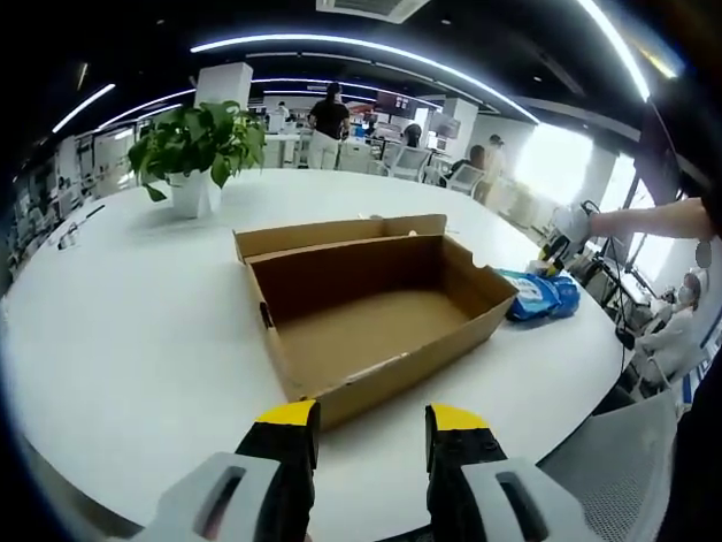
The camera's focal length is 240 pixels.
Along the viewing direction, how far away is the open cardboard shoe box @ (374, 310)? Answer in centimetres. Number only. 32.5
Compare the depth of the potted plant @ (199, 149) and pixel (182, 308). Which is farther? potted plant @ (199, 149)
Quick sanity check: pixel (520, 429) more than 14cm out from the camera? Yep.
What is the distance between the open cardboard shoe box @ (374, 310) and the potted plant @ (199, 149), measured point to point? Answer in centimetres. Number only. 47.5
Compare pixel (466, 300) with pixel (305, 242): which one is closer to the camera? pixel (466, 300)
